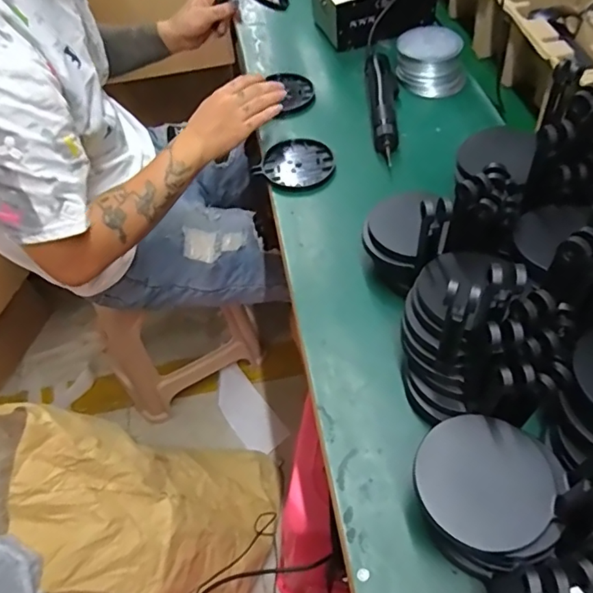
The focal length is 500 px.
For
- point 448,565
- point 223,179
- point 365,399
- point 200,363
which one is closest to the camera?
point 448,565

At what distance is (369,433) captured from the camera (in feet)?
1.57

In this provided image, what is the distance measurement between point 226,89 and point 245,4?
0.30 meters

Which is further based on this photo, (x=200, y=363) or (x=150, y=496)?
(x=200, y=363)

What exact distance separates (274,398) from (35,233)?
0.81 m

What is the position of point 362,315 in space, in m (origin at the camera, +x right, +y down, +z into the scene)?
(0.074, 0.021, 0.566)

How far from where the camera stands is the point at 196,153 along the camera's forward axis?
68.9 cm

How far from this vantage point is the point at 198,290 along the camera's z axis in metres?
0.86

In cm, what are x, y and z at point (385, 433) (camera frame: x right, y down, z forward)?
(8.5, 12.9, 47.7)

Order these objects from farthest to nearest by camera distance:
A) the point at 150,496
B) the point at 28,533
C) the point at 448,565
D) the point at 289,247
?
the point at 150,496 → the point at 28,533 → the point at 289,247 → the point at 448,565

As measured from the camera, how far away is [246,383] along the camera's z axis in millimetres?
1317

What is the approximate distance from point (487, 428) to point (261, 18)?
82.3cm

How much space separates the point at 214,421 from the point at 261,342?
234 millimetres

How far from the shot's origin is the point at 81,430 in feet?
2.48

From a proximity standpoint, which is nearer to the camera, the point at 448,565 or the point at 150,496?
the point at 448,565

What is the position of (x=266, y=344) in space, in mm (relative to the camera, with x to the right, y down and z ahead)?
(-79, 127, 1329)

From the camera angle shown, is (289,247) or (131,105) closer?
(289,247)

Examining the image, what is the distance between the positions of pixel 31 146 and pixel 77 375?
2.972ft

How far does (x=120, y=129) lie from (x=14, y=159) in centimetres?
28.9

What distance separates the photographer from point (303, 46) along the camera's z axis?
884 millimetres

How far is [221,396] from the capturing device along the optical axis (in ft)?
4.20

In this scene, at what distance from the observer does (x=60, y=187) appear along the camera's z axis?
22.61 inches

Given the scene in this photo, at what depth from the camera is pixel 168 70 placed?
101.2 centimetres
